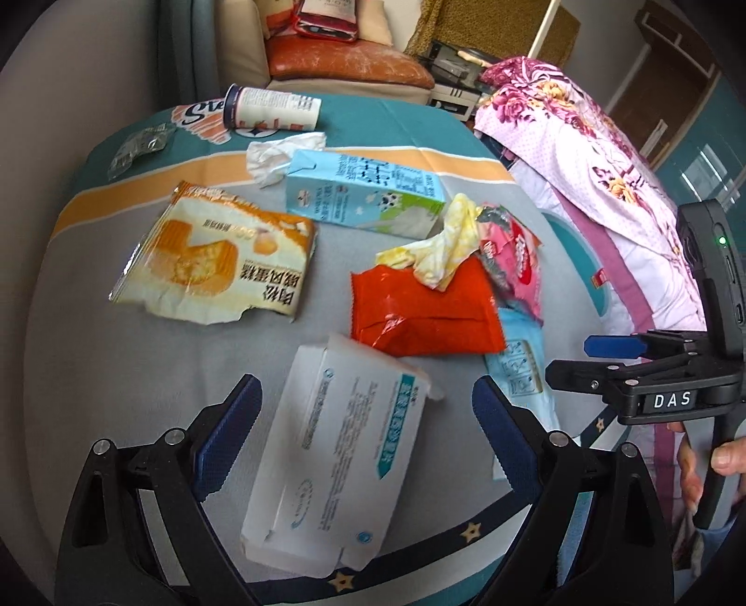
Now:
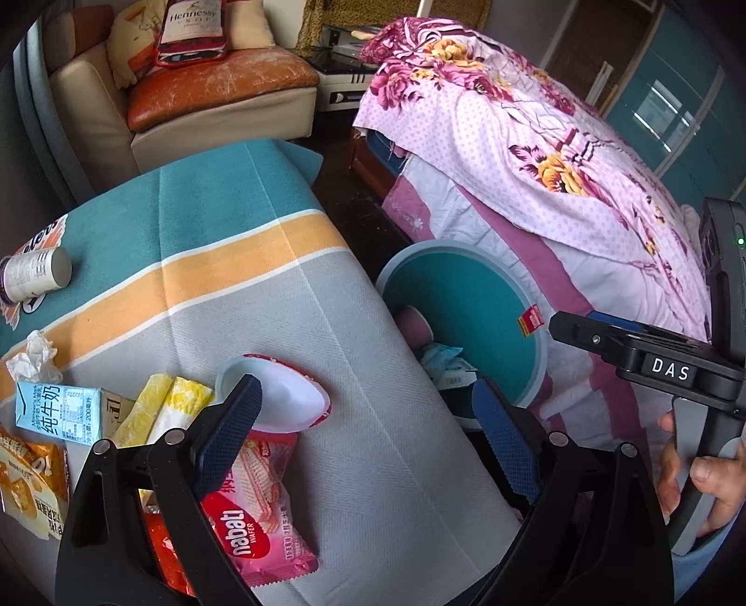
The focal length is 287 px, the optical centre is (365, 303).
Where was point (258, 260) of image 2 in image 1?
[481, 172]
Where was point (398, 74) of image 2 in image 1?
[517, 99]
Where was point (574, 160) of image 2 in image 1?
[631, 185]
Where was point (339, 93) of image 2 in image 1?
[439, 101]
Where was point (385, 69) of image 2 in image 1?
[506, 92]
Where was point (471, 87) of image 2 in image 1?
[569, 122]
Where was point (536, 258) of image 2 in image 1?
[601, 245]
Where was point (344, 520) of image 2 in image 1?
[552, 314]
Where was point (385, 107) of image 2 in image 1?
[501, 121]
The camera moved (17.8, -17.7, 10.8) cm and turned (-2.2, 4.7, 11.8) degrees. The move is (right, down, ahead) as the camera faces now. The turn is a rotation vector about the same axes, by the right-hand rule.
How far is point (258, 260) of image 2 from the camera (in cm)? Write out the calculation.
In image 1: (481, 172)
Lens distortion: too large to triangulate
Depth: about 22.7 cm
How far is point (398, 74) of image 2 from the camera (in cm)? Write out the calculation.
In image 1: (517, 99)
Lens distortion: too large to triangulate
Depth: about 44.6 cm
